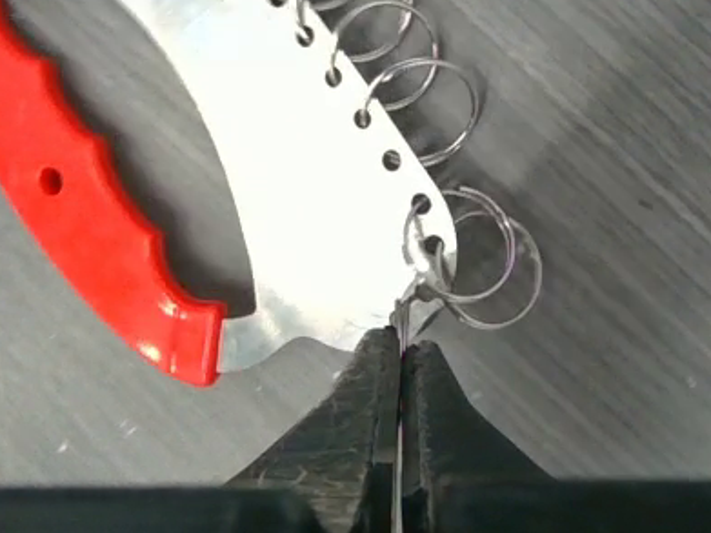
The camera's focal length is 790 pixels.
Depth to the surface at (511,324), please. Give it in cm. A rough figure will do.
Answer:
17 cm
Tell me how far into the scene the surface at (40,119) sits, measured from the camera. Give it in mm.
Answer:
186 mm
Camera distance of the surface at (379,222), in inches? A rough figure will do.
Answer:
7 in
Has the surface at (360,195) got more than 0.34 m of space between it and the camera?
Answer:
no
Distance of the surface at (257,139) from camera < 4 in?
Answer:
no
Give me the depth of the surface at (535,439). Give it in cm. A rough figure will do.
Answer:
17 cm
